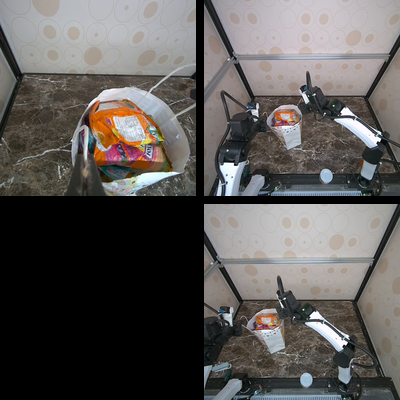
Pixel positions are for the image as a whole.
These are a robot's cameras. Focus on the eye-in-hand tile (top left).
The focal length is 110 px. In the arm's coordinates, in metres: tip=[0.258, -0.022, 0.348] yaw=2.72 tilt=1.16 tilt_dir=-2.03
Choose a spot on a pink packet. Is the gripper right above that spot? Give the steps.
Pink packet: pixel (124, 154)
Going straight down, the gripper lands at: (75, 185)
Error right in the picture ~ 0.084 m
Error up in the picture ~ 0.031 m
Picture right, in the arm's axes = (cos(yaw), sin(yaw)) = (cos(2.72), sin(2.72)) = (-0.912, 0.409)
Picture up, in the arm's axes = (-sin(yaw), cos(yaw)) = (-0.409, -0.912)
Move = error right * picture right + error up * picture up = 0.084 * (-0.912, 0.409) + 0.031 * (-0.409, -0.912) = (-0.089, 0.006) m
New position = tip + move = (0.258, -0.022) + (-0.089, 0.006) = (0.169, -0.016) m
Length of the move = sqrt((-0.089)**2 + 0.006**2) = 0.089 m
Lined up (within 0.02 m)? 0.089 >= 0.02, so no
